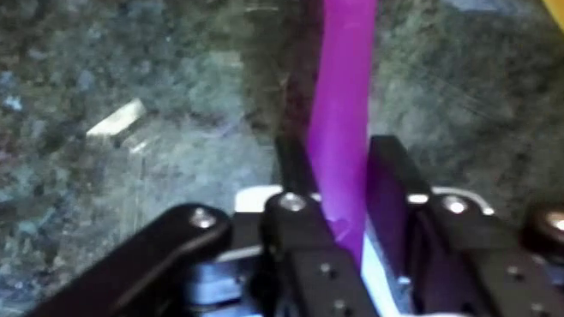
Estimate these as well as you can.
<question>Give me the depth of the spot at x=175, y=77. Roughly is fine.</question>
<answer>17cm</answer>
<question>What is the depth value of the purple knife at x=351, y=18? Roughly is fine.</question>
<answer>16cm</answer>
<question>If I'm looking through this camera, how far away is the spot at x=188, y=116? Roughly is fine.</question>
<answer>18cm</answer>
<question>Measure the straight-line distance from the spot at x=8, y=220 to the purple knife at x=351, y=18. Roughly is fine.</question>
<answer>12cm</answer>
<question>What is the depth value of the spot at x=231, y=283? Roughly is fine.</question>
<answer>12cm</answer>
